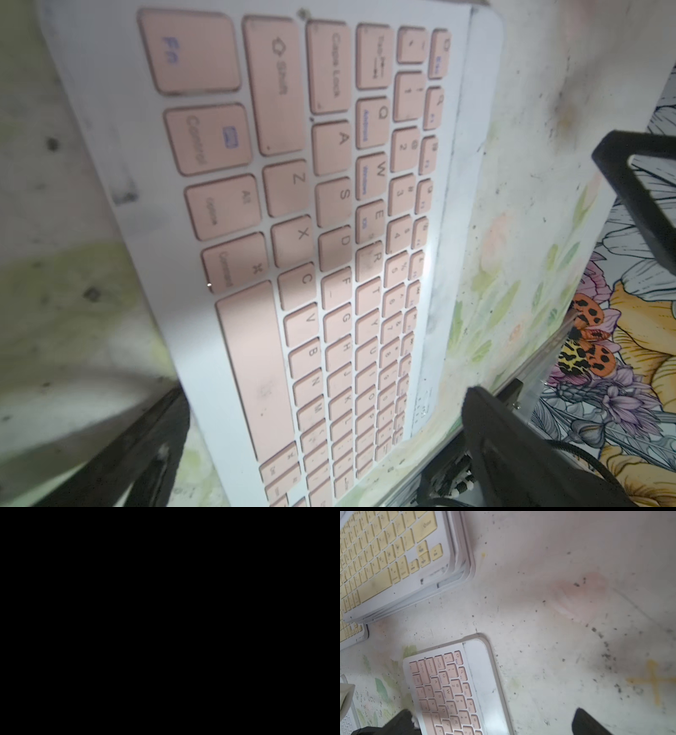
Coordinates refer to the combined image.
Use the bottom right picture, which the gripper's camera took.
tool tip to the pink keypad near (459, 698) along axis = 0.073 m.
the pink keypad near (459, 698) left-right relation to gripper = Left.
